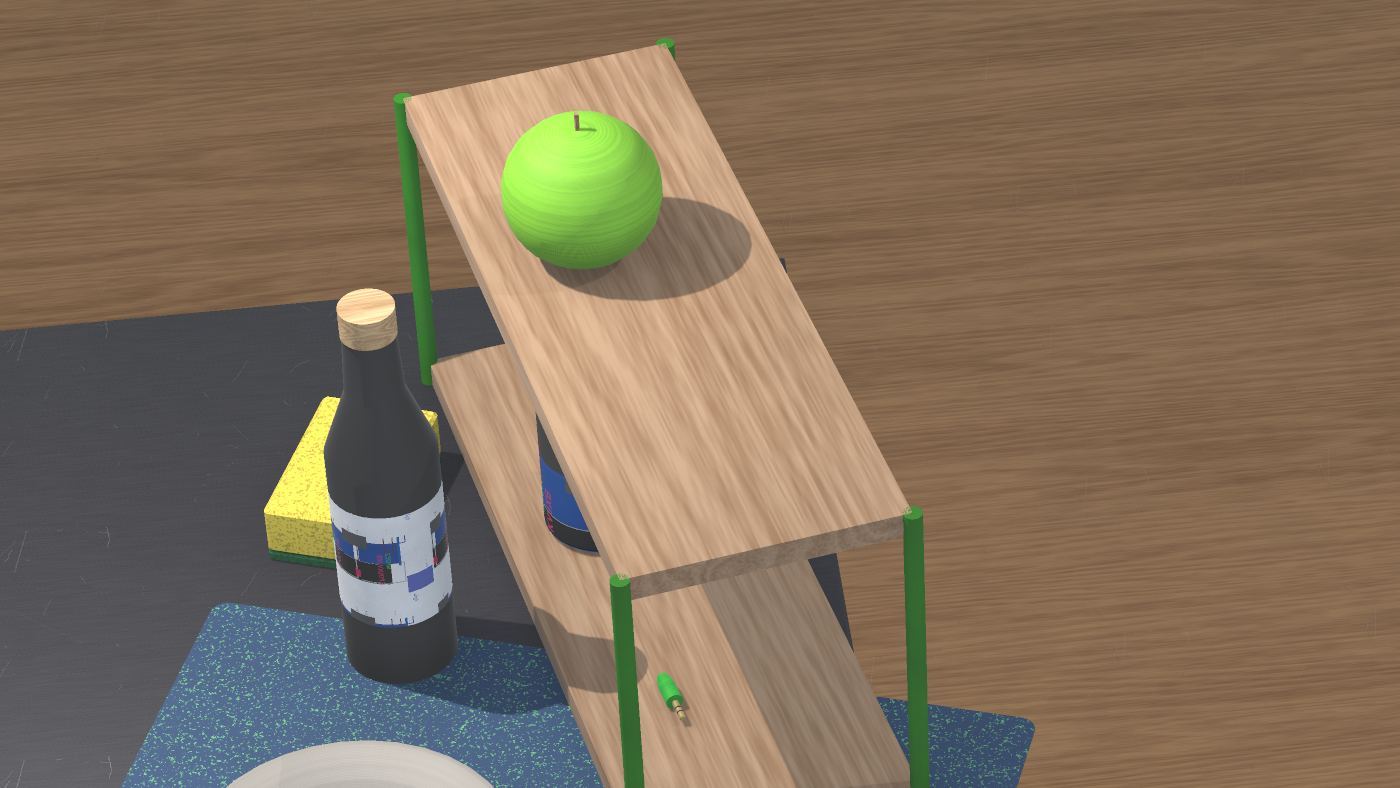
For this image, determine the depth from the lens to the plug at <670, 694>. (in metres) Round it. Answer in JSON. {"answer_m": 2.8}
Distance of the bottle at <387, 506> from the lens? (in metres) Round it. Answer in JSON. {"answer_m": 2.7}
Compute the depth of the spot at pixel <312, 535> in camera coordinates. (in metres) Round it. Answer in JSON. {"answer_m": 2.9}
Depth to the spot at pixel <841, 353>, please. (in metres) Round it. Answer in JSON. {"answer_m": 4.5}
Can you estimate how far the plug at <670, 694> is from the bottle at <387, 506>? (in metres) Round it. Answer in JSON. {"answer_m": 0.2}
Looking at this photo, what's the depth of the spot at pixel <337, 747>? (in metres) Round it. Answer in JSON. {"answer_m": 2.7}
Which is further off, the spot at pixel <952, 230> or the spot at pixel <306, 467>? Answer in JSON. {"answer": "spot at pixel <952, 230>"}
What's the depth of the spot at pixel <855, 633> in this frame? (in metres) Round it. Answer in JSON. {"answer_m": 4.2}
